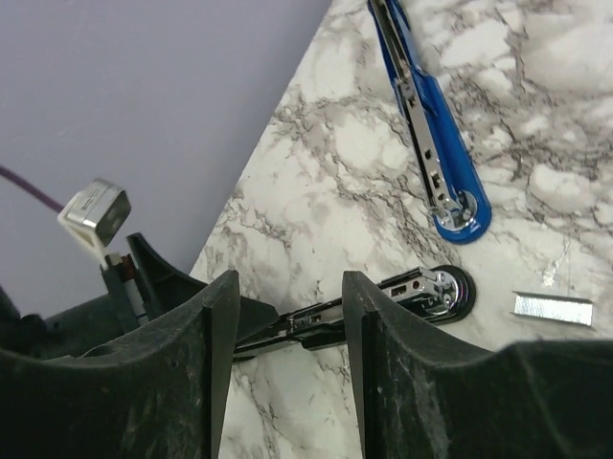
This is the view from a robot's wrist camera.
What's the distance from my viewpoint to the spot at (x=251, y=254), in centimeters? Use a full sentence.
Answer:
The distance between the lens and the spot at (x=251, y=254) is 44.2 cm.
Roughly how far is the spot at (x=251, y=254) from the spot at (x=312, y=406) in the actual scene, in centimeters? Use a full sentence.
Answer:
The distance of the spot at (x=251, y=254) from the spot at (x=312, y=406) is about 19.4 cm.
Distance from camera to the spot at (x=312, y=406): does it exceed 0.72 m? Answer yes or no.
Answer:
no
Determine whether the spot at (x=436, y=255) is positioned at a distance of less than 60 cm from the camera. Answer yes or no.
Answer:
yes
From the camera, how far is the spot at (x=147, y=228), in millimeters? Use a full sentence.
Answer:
Looking through the camera, the spot at (x=147, y=228) is about 535 mm away.
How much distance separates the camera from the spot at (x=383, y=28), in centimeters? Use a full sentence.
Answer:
The spot at (x=383, y=28) is at a depth of 34.4 cm.
